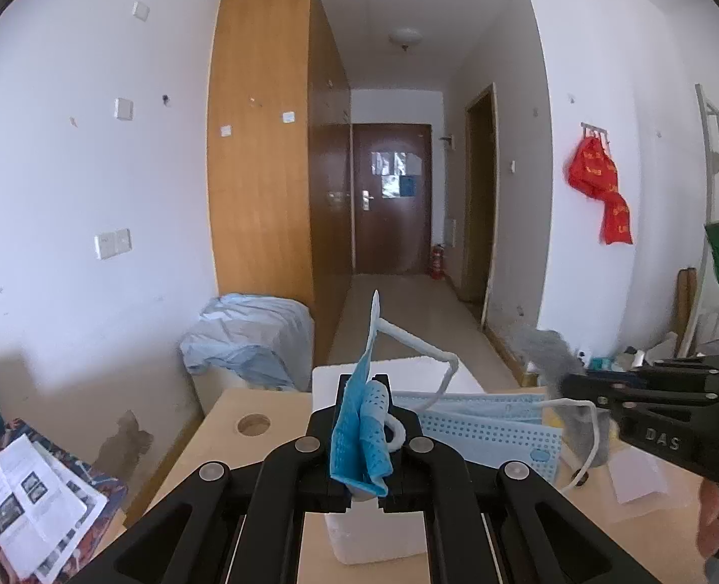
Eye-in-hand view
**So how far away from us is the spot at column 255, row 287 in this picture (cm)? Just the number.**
168.7

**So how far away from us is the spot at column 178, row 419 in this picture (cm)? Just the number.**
120.3

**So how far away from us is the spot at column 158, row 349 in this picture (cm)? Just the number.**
112.4

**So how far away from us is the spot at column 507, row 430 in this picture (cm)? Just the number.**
11.3

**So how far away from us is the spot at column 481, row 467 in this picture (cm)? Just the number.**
7.1

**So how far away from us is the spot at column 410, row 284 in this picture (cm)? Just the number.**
375.3

